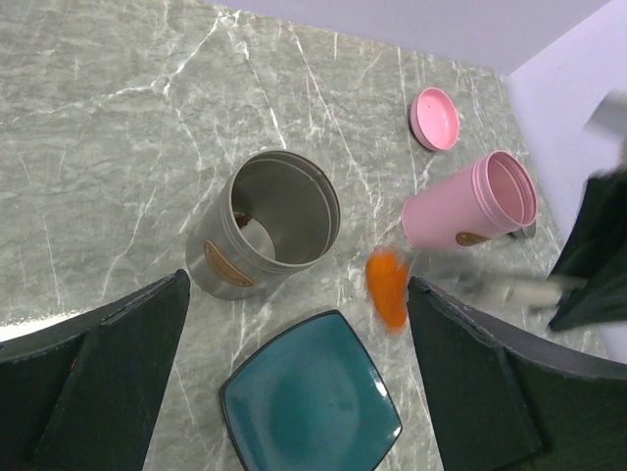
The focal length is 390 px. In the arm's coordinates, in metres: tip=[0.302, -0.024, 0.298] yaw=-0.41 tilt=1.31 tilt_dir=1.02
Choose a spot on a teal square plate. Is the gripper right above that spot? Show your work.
Teal square plate: pixel (308, 406)
Where the gripper would land: (171, 351)
Gap right in the image ≈ 0.150 m
Gap up in the image ≈ -0.051 m
Image right, in the arm's axes = (cos(yaw), sin(yaw)) = (cos(-0.41), sin(-0.41)) = (0.917, -0.399)
Image up, in the arm's axes = (-sin(yaw), cos(yaw)) = (0.399, 0.917)
Move = gap right · image right + gap up · image up = 0.150 · (0.917, -0.399) + (-0.051) · (0.399, 0.917) = (0.117, -0.107) m
New position = tip + move = (0.302, -0.024) + (0.117, -0.107) = (0.419, -0.131) m
Distance to move = √(0.117² + (-0.107)²) = 0.159 m
Lined up (within 0.02 m)? 0.159 ≥ 0.02, so no
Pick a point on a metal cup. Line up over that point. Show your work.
Metal cup: pixel (270, 223)
Where the gripper would land: (171, 351)
Gap right in the image ≈ 0.084 m
Gap up in the image ≈ 0.147 m
Image right, in the arm's axes = (cos(yaw), sin(yaw)) = (cos(-0.41), sin(-0.41)) = (0.917, -0.399)
Image up, in the arm's axes = (-sin(yaw), cos(yaw)) = (0.399, 0.917)
Move = gap right · image right + gap up · image up = 0.084 · (0.917, -0.399) + 0.147 · (0.399, 0.917) = (0.136, 0.101) m
New position = tip + move = (0.302, -0.024) + (0.136, 0.101) = (0.438, 0.077) m
Distance to move = √(0.136² + 0.101²) = 0.169 m
Already lined up (within 0.02 m)? 0.169 ≥ 0.02, so no
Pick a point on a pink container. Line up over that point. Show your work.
Pink container: pixel (488, 200)
Where the gripper would land: (171, 351)
Gap right in the image ≈ 0.324 m
Gap up in the image ≈ 0.187 m
Image right, in the arm's axes = (cos(yaw), sin(yaw)) = (cos(-0.41), sin(-0.41)) = (0.917, -0.399)
Image up, in the arm's axes = (-sin(yaw), cos(yaw)) = (0.399, 0.917)
Move = gap right · image right + gap up · image up = 0.324 · (0.917, -0.399) + 0.187 · (0.399, 0.917) = (0.372, 0.042) m
New position = tip + move = (0.302, -0.024) + (0.372, 0.042) = (0.674, 0.018) m
Distance to move = √(0.372² + 0.042²) = 0.374 m
Already lined up (within 0.02 m)? 0.374 ≥ 0.02, so no
